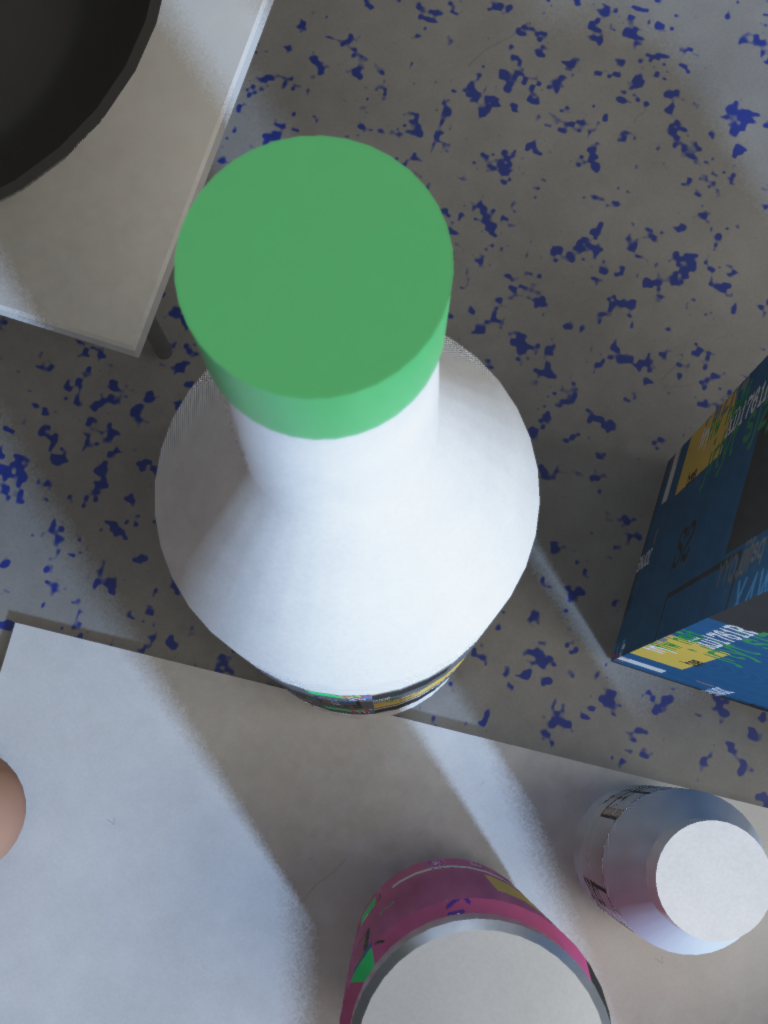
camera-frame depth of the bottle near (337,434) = 5.7 inches
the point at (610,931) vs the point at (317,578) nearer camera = The point at (317,578)
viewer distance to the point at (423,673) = 10.0 inches
